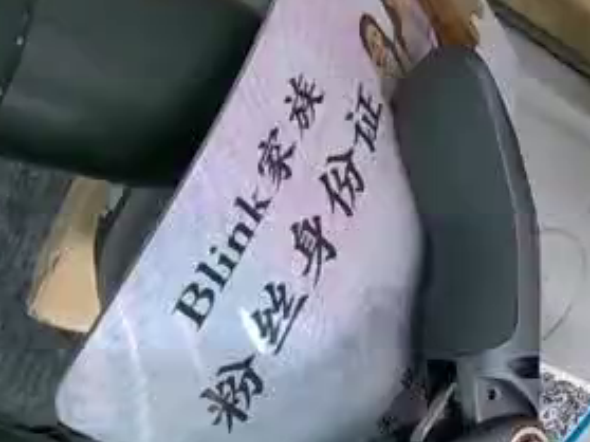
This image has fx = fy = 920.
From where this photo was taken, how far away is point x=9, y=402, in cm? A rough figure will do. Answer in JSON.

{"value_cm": 110}

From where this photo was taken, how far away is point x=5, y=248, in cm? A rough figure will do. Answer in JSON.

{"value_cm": 101}

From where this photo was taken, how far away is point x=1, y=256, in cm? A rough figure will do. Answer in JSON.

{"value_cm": 101}

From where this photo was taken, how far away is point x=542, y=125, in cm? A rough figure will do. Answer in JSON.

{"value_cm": 18}

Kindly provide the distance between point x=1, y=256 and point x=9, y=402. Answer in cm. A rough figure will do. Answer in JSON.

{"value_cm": 19}

